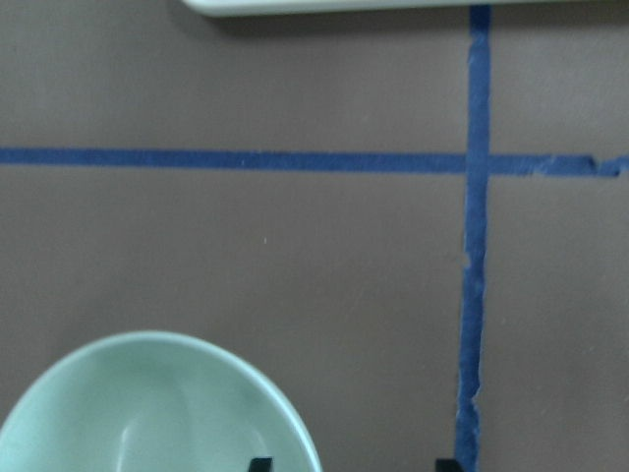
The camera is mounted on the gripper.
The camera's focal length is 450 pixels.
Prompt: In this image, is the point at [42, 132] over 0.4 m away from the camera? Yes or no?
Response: No.

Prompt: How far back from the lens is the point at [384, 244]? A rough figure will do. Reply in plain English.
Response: The point at [384, 244] sits 0.21 m from the camera.

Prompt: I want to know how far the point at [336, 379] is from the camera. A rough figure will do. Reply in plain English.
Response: The point at [336, 379] sits 0.20 m from the camera.

